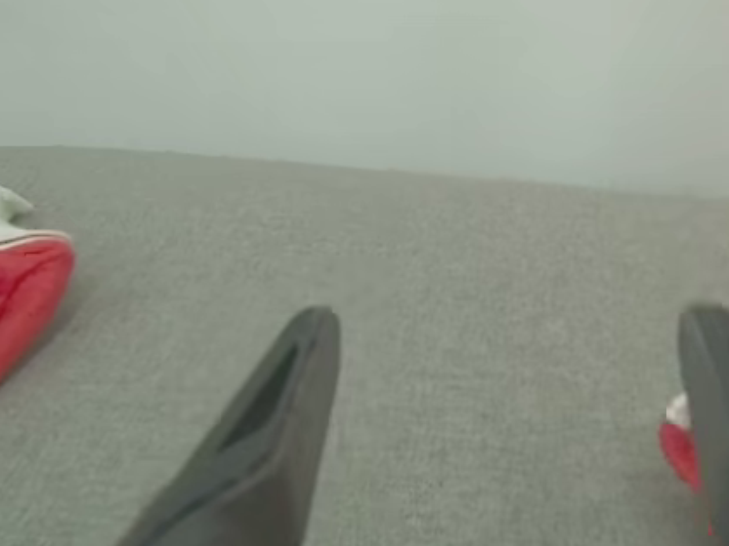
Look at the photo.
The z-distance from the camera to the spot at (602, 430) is 25.5 cm.
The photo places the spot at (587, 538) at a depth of 22.0 cm.
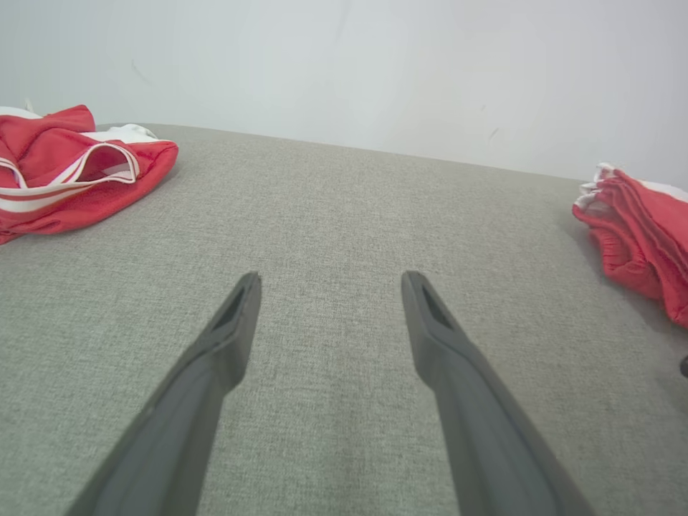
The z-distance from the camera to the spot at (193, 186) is 31.0 cm.
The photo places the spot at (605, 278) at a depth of 27.6 cm.
